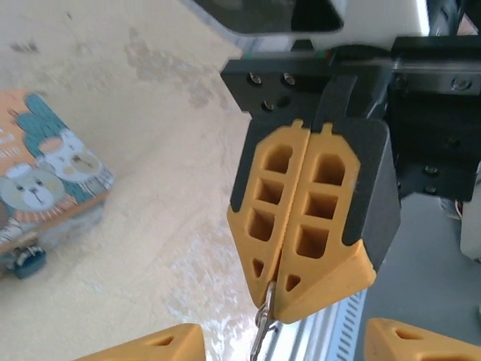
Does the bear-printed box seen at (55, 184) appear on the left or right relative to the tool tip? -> left
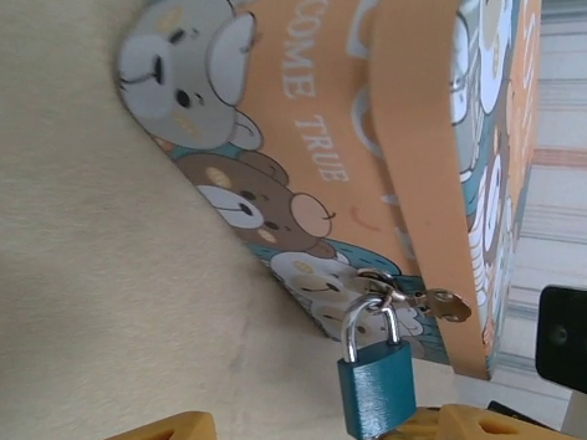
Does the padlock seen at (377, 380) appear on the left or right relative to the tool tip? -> right
